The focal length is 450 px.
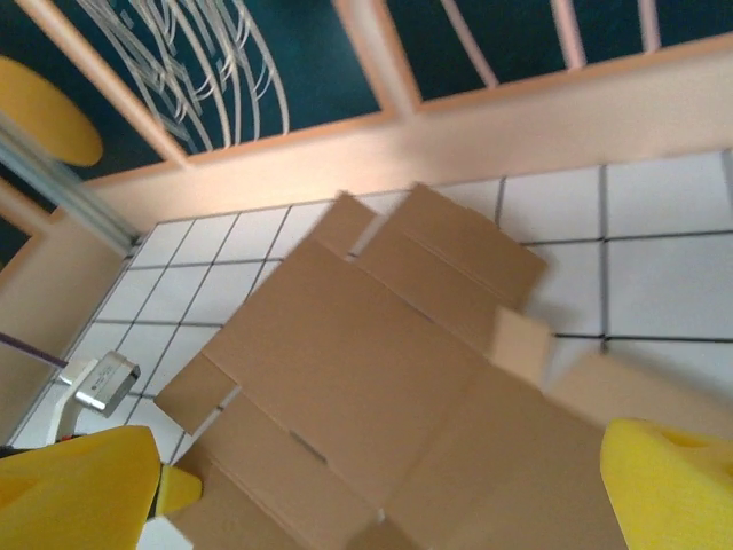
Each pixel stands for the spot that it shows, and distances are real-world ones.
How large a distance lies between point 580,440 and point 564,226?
0.204 metres

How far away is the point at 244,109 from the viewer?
52.7cm

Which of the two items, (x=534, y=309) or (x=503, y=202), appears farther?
(x=503, y=202)

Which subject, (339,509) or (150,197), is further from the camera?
(150,197)

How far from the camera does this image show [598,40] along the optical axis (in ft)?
1.194

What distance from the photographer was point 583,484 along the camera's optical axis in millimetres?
309

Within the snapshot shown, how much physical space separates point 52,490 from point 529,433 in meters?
0.329

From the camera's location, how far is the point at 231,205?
69.1 cm

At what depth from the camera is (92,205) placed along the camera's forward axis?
77.8cm

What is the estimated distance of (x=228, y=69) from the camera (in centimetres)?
48.6

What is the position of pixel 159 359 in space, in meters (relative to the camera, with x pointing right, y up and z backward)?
(-0.261, -0.101, -0.570)

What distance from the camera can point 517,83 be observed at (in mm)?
412

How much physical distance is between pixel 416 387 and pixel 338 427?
0.070 metres

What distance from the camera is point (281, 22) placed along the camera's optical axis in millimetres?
425

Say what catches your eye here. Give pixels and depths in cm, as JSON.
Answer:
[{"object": "aluminium post", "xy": [56, 172], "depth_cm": 72.5}, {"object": "creased panels", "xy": [378, 378], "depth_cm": 37.1}]

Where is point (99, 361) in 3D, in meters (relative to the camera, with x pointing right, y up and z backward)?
(-0.200, -0.061, -0.336)

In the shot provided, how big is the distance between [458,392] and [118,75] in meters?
0.529
